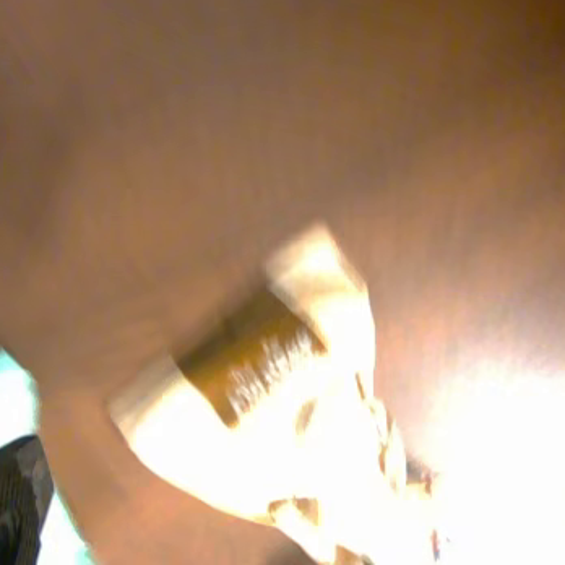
<question>Looking at the image, is the cream packet at pixel (271,388) situated on the gripper's left or right?</question>
<answer>left</answer>
<question>Quick check: fingertips to the cream packet at pixel (271,388), along the approach axis, how far in mm? Number only.</question>
<answer>153</answer>
